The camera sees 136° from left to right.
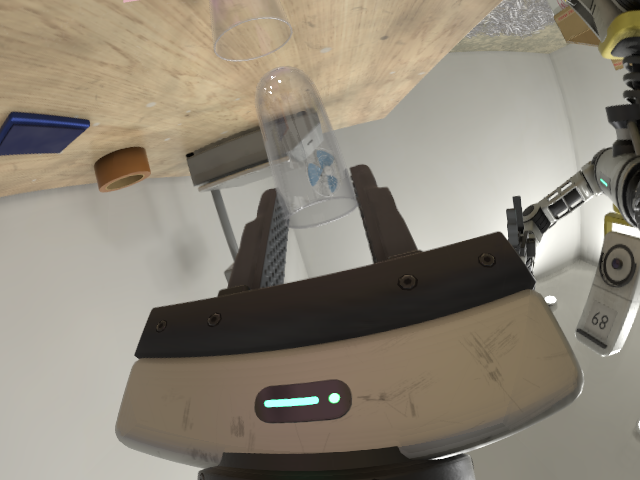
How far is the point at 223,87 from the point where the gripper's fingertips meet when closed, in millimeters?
267

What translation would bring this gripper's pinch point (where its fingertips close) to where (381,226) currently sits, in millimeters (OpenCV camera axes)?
(23, 22, -55)

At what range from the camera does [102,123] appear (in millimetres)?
239

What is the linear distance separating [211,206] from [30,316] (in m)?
0.854

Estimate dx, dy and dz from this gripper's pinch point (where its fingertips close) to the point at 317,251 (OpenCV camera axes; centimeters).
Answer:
(-2.4, 14.4, 259.8)

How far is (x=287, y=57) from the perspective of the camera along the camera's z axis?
0.276 metres

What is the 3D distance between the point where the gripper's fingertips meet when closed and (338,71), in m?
0.319

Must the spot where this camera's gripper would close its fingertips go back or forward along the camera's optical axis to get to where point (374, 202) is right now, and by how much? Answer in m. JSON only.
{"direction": "back", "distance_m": 0.042}

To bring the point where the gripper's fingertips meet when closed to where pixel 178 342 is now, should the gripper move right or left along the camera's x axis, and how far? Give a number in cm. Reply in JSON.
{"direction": "left", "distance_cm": 3.8}

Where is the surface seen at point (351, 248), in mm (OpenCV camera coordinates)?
(319, 86, 2727)

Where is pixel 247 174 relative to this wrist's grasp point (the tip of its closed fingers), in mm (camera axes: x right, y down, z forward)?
(-159, -118, 421)

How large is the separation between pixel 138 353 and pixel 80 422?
1.619 ft

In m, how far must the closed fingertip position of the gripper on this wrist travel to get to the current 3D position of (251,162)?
0.472

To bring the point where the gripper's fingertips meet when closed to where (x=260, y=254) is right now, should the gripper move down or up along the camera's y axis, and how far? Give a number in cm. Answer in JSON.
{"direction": "down", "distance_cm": 3.3}

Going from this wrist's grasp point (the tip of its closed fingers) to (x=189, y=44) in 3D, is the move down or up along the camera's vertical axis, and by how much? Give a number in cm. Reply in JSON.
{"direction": "up", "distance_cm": 15.0}

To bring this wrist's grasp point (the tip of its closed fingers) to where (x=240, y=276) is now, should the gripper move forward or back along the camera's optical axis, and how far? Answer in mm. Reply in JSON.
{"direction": "back", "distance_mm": 54}

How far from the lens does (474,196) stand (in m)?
2.540

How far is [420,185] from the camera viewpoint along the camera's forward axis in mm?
2546

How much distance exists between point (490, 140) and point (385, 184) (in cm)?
132.6

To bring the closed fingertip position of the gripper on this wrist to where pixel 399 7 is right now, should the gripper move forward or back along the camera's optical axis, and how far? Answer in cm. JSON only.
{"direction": "forward", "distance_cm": 4.7}
